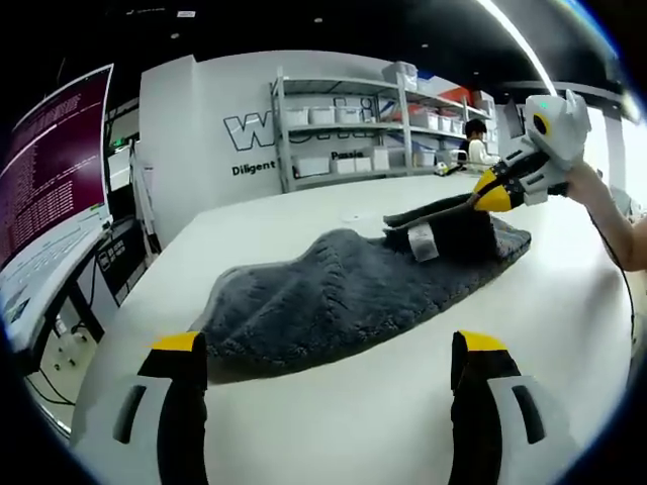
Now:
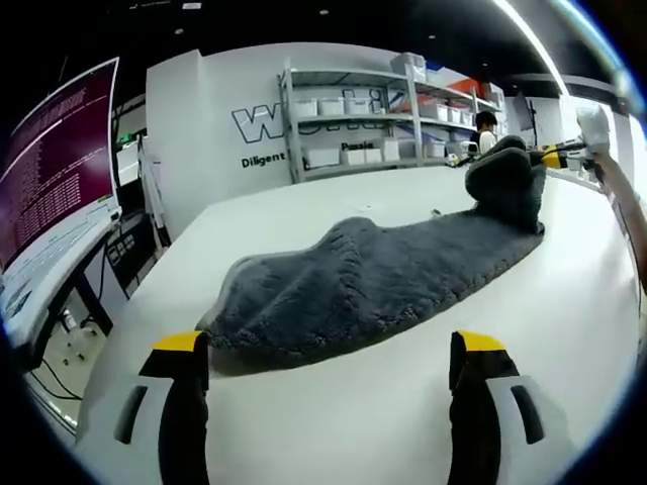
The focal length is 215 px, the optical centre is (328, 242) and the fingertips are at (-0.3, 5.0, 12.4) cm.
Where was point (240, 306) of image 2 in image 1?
[226, 316]
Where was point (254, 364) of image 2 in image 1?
[240, 372]
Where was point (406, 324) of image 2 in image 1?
[387, 335]
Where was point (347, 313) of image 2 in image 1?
[328, 324]
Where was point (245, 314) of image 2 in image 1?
[231, 324]
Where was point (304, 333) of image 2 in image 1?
[287, 344]
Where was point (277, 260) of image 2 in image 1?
[264, 271]
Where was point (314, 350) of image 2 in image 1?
[297, 359]
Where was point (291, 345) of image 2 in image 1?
[275, 354]
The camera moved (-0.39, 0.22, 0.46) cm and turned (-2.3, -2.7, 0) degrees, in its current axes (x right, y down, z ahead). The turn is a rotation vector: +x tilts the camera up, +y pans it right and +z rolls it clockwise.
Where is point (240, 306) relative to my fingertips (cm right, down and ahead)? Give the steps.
Match in image 1: (226, 316)
Lens distortion: too large to triangulate
Estimated depth ≈ 15.4 cm
Right of the camera ≈ -6.9 cm
Down from the camera ≈ 5.1 cm
From the fingertips = (right, down, depth) - fingertips = (-6.9, 5.1, 15.4) - (-0.3, 5.0, 12.4) = (-6.6, 0.1, 3.0) cm
Is that point where the fingertips would close? no
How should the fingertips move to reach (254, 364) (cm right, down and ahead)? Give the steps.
Match in image 1: (240, 372)
Lens distortion: too large to triangulate
Estimated depth ≈ 13.9 cm
Right of the camera ≈ -5.7 cm
Down from the camera ≈ 9.4 cm
From the fingertips = (right, down, depth) - fingertips = (-5.7, 9.4, 13.9) - (-0.3, 5.0, 12.4) = (-5.4, 4.4, 1.5) cm
Is that point where the fingertips would close? no
